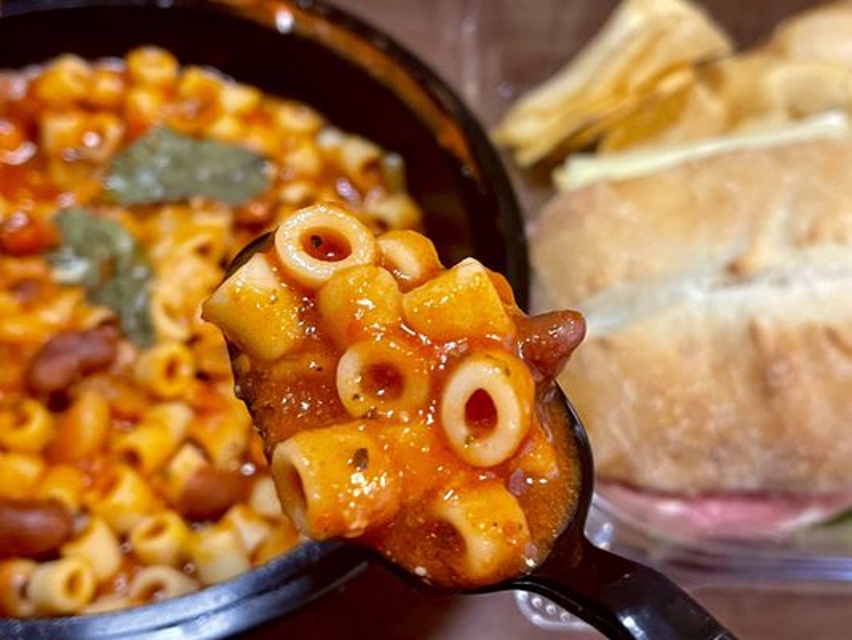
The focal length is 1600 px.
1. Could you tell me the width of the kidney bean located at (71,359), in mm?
8mm
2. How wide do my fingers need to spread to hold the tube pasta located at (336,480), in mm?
13mm
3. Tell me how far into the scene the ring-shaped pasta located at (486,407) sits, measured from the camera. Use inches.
7in
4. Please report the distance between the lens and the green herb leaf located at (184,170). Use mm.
312mm
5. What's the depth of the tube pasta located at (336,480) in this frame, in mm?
177mm
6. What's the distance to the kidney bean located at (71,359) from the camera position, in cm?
27cm
